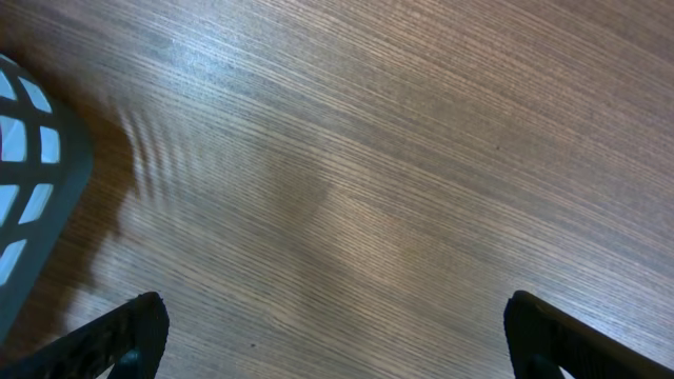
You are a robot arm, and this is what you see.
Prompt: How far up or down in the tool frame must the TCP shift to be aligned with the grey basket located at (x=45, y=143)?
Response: up 2.1 centimetres

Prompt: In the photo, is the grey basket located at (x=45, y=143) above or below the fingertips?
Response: above

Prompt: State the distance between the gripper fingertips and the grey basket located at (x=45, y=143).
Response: ~16.6 centimetres

